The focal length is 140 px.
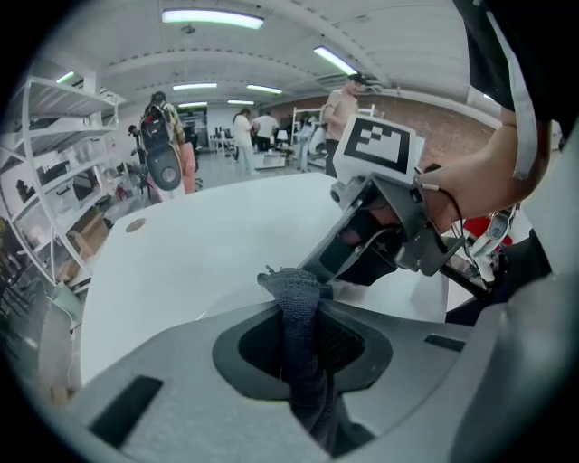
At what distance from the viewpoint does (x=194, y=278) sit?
0.537 ft

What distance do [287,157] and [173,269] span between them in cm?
451.0

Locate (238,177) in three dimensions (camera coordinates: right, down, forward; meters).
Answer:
(-1.390, -1.327, 3.160)

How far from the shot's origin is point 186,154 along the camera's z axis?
154.2 centimetres

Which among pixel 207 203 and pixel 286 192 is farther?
pixel 286 192

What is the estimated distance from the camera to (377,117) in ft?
9.407

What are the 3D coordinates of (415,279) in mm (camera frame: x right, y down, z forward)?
(235, 96, 204)

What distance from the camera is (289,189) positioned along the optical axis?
45.0 centimetres

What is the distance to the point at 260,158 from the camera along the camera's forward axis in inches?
144.70

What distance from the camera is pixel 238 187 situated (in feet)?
1.382

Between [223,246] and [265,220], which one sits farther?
[265,220]

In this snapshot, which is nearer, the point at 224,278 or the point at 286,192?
the point at 224,278

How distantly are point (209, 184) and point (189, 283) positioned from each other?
330.8cm

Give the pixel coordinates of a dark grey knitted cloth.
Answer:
[306,362]

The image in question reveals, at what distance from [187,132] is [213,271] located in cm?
299.5

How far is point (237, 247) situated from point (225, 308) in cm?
10.5

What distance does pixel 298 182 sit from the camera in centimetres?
52.6

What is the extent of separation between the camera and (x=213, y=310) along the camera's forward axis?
0.447 ft
